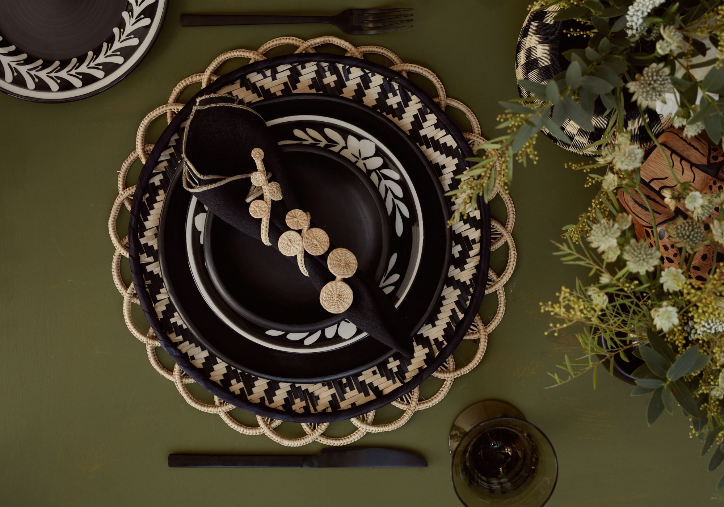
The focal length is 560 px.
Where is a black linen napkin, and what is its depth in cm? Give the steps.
Pixel: (231, 188)
Endpoints: (192, 112), (409, 355)
Size in pixels = sqrt((409 - 192)^2 + (355 - 112)^2) = 326 px
Real size ≈ 27.6 cm
Depth = focal length * real size / size in pixels = 560 * 27.6 / 326 = 47.4 cm
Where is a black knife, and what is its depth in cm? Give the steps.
Pixel: (307, 460)
Endpoints: (168, 462), (422, 457)
Size in pixels = sqrt((422 - 168)^2 + (462 - 457)^2) = 254 px
Real size ≈ 25.3 cm
Depth = focal length * real size / size in pixels = 560 * 25.3 / 254 = 55.8 cm
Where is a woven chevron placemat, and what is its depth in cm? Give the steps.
Pixel: (381, 376)
Endpoints: (297, 445), (337, 40)
Size in pixels = sqrt((337 - 297)^2 + (445 - 40)^2) = 407 px
Real size ≈ 37.7 cm
Depth = focal length * real size / size in pixels = 560 * 37.7 / 407 = 51.9 cm
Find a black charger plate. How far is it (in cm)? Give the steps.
Pixel: (323, 359)
Endpoints: (200, 339), (432, 170)
Size in pixels = sqrt((432 - 200)^2 + (339 - 170)^2) = 287 px
Real size ≈ 26.0 cm
Depth = focal length * real size / size in pixels = 560 * 26.0 / 287 = 50.7 cm
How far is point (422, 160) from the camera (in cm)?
50.0
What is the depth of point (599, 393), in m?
0.566
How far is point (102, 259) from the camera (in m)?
0.558
